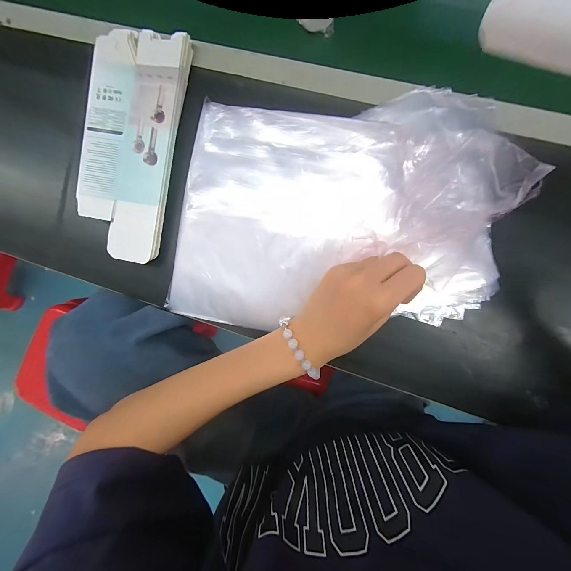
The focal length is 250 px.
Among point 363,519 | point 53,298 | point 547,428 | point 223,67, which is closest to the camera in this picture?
point 363,519

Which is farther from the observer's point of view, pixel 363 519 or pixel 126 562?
pixel 363 519

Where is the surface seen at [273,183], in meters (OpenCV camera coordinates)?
(-0.013, -0.112, 0.269)

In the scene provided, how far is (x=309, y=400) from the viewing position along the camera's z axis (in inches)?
18.99

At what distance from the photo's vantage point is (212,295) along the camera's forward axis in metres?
0.301

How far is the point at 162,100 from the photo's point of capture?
0.957ft

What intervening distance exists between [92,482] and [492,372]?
390 mm

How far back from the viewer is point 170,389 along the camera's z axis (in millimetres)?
239

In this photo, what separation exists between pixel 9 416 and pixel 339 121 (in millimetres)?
1811

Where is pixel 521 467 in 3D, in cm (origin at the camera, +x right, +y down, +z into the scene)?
(21.8, 16.8, 22.7)

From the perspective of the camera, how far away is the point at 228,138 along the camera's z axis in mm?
289

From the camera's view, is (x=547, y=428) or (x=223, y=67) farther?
(x=223, y=67)

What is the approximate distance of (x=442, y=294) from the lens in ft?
0.933

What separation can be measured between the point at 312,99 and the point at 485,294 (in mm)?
304

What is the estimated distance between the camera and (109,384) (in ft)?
0.805

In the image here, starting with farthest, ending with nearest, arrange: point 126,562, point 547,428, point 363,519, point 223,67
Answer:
point 223,67 > point 547,428 > point 363,519 > point 126,562

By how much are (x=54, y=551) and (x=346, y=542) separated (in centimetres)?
21.7

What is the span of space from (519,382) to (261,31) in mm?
1055

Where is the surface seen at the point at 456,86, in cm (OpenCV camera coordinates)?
(18.9, -22.0, 27.3)

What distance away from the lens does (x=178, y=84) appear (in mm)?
291

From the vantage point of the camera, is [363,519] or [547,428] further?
[547,428]

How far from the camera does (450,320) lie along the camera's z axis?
0.282 meters

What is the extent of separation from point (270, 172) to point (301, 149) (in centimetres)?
4.3
